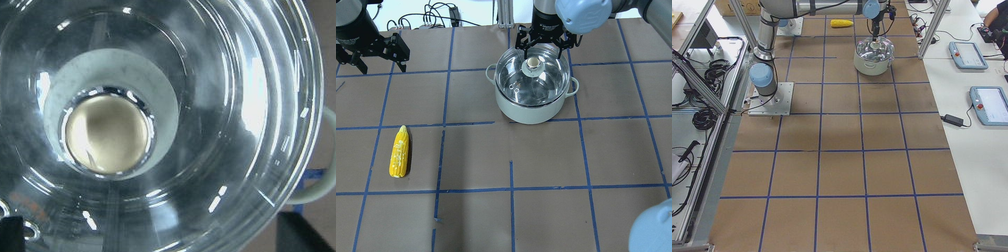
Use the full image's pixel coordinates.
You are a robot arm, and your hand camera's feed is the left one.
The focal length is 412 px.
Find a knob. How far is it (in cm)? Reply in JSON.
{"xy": [107, 136], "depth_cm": 18.3}
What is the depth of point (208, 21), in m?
0.30
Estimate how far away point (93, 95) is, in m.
0.18
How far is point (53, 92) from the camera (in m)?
0.21
